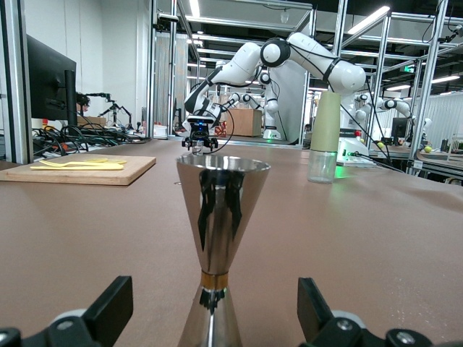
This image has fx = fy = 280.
What planar nudge makes the fingers point straight at the metal jigger? Report lengths in centimeters. No need to be exact. Digits only. Count right and down as positive.
[0, -6]
